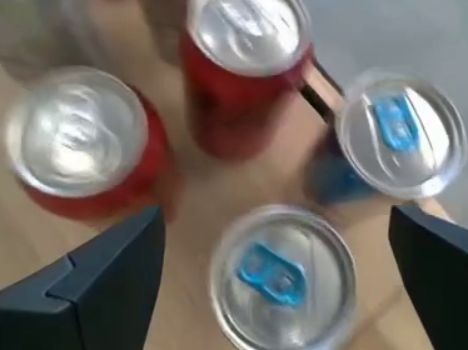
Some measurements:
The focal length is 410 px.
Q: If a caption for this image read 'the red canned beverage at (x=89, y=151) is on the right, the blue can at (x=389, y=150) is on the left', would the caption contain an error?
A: yes
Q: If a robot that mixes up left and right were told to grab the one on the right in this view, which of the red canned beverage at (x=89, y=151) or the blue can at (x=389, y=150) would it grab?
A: the red canned beverage
